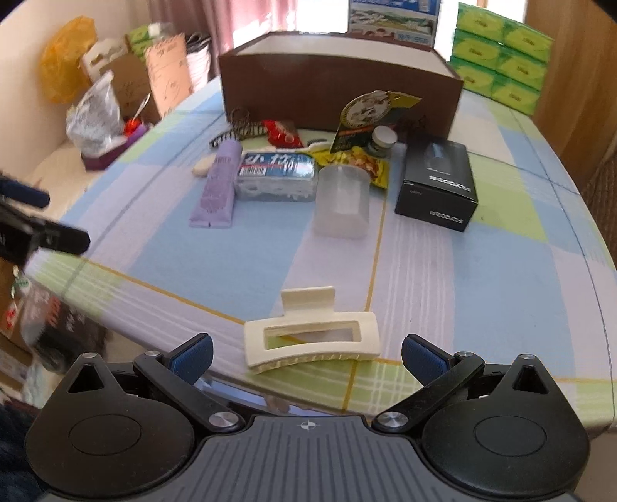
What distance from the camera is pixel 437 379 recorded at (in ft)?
0.236

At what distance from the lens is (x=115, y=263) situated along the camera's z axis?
0.244m

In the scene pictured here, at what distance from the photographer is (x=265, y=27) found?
4.025 ft

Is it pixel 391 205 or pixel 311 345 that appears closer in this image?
pixel 311 345

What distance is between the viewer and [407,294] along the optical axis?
228 mm

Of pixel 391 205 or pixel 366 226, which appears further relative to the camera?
pixel 391 205

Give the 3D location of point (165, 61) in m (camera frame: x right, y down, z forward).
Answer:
(-0.642, -0.922, 0.931)

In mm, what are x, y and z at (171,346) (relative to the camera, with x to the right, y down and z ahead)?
(-104, 60, 197)

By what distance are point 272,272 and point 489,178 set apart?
0.329 metres

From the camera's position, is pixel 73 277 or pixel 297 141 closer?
pixel 73 277

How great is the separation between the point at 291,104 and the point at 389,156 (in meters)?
0.157

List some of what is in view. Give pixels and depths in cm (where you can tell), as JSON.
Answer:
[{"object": "clear plastic container", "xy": [341, 199]}, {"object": "yellow packet", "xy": [358, 162]}, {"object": "black box", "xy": [437, 185], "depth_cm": 24.7}, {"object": "small jar", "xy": [383, 141], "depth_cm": 32.3}, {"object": "open brown cardboard box", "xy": [335, 90], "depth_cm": 33.5}]

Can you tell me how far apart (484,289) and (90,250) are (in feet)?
1.336

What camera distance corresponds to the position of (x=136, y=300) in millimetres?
220

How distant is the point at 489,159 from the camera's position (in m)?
0.369

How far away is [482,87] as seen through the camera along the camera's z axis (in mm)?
538

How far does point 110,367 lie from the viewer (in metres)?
0.073

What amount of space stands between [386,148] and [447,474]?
35.9cm
